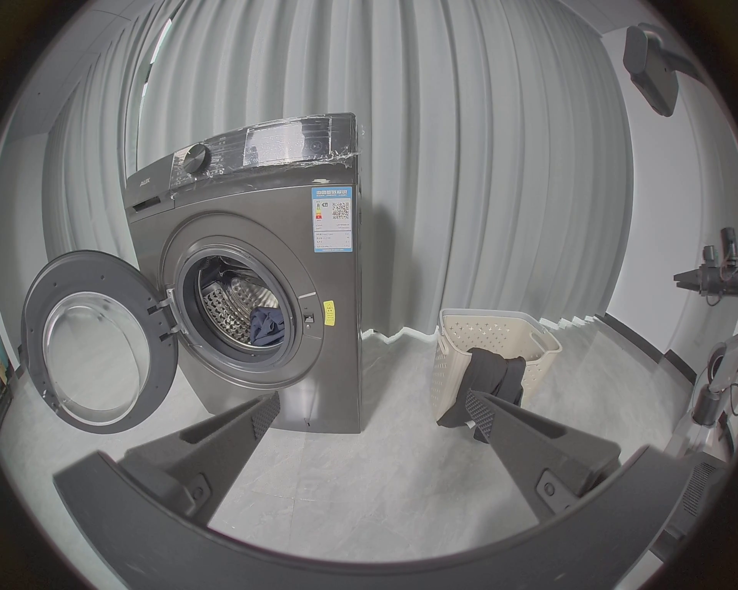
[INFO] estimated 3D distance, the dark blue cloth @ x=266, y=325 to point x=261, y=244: 333 millimeters
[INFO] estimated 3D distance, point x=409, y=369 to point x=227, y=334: 750 millimeters
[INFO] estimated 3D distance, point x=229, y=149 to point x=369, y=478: 851 millimeters
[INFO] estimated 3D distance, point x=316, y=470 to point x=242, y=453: 622 millimeters
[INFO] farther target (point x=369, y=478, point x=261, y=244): Point x=369, y=478
